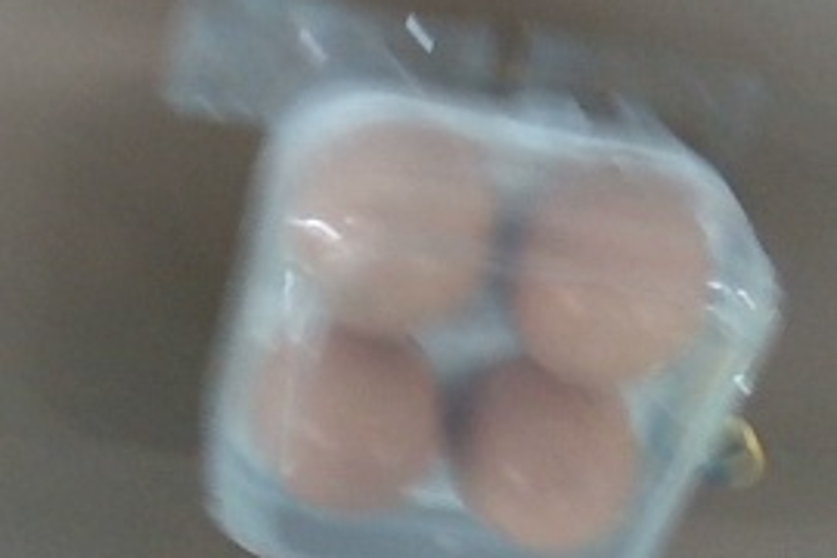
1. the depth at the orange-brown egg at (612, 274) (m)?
0.24
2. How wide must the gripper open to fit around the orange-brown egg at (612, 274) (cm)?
4
